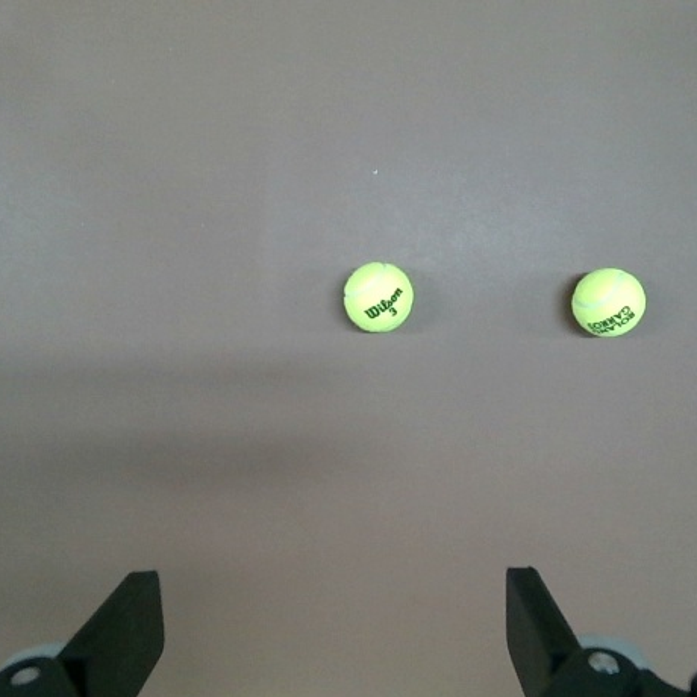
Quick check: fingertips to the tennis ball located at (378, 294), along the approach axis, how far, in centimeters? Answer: Estimated 40.6 centimeters.
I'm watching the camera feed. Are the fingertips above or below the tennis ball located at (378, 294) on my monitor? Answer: In the frame, the fingertips are below the tennis ball located at (378, 294).
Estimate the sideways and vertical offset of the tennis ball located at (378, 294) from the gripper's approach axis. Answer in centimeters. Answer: The gripper should go 1.9 centimeters right and 8.1 centimeters up.
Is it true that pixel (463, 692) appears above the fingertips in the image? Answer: No.
